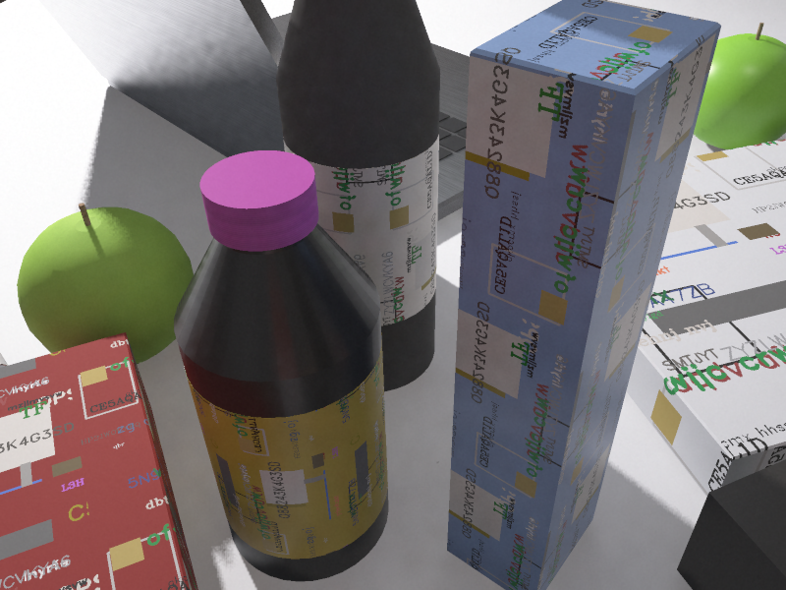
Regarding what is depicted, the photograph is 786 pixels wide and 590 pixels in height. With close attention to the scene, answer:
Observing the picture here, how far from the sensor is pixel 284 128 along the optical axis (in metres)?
0.270

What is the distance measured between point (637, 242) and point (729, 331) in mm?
169

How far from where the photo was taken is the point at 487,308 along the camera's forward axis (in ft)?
0.621

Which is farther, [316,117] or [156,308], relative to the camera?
[156,308]

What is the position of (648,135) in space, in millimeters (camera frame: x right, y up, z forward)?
(52, 33, 150)

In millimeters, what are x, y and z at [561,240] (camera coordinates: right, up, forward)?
(37, 12, 163)

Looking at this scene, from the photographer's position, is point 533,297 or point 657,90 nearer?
point 657,90

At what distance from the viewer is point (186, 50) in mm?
381

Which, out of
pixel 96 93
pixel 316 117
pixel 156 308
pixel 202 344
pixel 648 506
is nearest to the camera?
pixel 202 344

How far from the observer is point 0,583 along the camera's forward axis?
214mm

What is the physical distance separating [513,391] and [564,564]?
0.102m

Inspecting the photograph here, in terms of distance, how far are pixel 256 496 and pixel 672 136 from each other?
0.160 meters

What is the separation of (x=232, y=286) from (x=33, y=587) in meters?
0.107

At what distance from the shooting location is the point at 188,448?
1.019ft

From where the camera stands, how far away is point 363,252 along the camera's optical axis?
283mm

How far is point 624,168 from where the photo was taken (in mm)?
146

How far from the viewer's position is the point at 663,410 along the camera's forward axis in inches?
11.93

